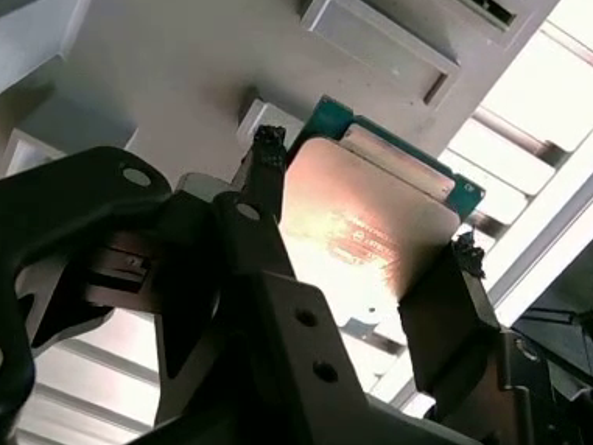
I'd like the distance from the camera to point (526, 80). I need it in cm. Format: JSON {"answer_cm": 23.9}
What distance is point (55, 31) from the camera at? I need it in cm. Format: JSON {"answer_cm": 21.2}
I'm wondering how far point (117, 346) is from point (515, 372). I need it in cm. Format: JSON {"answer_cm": 24.6}
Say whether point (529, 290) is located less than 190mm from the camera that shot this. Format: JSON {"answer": false}
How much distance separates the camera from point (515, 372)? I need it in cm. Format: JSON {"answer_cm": 10.6}
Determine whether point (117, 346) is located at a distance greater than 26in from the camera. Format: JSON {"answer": false}
